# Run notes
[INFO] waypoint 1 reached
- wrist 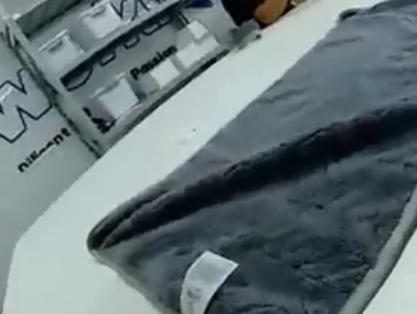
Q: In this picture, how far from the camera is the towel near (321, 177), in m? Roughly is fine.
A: Approximately 0.23m.
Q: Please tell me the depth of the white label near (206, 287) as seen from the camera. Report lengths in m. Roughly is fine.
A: Approximately 0.19m.
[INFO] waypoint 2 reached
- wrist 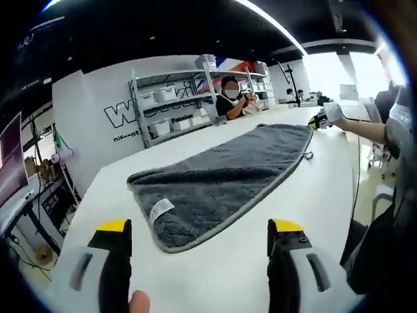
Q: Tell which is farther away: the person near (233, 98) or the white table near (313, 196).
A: The person.
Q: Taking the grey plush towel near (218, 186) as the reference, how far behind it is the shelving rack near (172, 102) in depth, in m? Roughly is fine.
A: Approximately 2.03m.
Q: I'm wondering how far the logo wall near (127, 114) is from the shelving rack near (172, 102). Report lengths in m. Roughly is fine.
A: Approximately 1.10m.
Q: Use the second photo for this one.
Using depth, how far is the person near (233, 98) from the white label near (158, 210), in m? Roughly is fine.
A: Approximately 1.85m.
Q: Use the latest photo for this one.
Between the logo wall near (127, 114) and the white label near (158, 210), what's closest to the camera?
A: The white label.
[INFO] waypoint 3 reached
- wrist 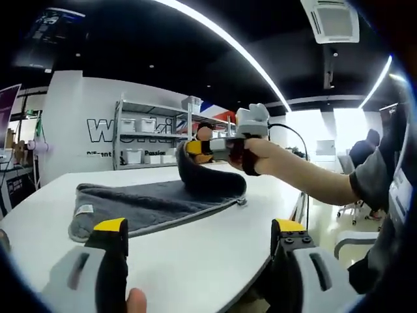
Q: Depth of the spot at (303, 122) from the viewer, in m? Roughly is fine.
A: Approximately 4.68m.
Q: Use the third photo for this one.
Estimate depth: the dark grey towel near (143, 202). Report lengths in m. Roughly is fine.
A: Approximately 0.27m.
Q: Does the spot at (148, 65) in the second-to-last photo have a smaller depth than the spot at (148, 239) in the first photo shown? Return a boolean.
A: False
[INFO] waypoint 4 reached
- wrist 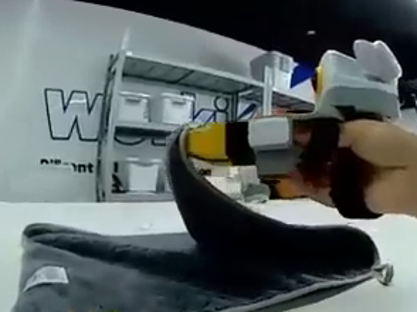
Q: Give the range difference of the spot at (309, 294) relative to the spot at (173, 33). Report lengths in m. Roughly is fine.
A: Approximately -3.21m.
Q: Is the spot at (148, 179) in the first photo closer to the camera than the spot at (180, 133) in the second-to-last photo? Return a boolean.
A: True
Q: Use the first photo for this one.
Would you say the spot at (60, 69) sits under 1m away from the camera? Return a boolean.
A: False
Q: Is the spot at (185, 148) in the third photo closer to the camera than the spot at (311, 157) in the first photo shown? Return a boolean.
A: False
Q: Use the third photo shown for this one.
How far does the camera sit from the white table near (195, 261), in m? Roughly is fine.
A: Approximately 0.13m.
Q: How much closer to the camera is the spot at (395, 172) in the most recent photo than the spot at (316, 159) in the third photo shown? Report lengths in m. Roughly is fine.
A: 4.04m.
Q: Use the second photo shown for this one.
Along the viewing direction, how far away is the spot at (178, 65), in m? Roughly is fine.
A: Approximately 3.01m.
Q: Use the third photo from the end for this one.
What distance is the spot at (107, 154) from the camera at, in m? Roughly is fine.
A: Approximately 2.28m.
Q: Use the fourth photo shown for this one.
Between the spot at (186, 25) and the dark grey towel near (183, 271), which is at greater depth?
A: The spot at (186, 25).
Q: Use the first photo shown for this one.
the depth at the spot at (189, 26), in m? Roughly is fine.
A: Approximately 2.74m.
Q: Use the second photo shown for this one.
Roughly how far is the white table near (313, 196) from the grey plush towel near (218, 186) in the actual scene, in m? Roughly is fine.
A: Approximately 0.18m.
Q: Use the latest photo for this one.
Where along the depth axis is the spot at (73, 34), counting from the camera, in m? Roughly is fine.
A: Approximately 2.80m.
